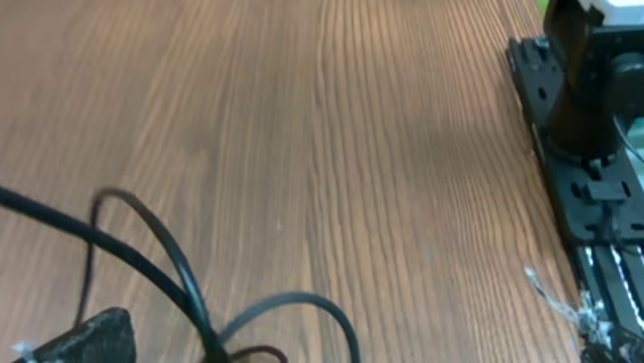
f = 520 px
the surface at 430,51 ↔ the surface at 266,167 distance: 8.9 in
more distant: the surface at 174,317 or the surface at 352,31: the surface at 352,31
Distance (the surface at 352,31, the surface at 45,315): 15.6 in
